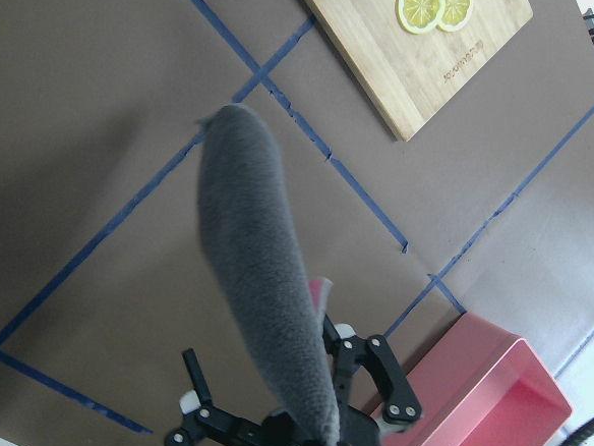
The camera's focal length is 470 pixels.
[INFO] the spot at pixel (x=40, y=229) z-depth: 460 millimetres
[INFO] farther one between the spot at pixel (x=378, y=84) and the spot at pixel (x=479, y=429): the spot at pixel (x=479, y=429)
[INFO] the spot at pixel (x=507, y=249) distance to camera: 733 millimetres
[INFO] the spot at pixel (x=169, y=6) ↔ the spot at pixel (x=290, y=1) distance: 125 millimetres
[INFO] the spot at pixel (x=169, y=6) distance from viewpoint: 446 millimetres
[INFO] estimated depth of the spot at pixel (x=92, y=50): 431 millimetres
[INFO] the spot at pixel (x=290, y=1) depth estimate: 490 millimetres
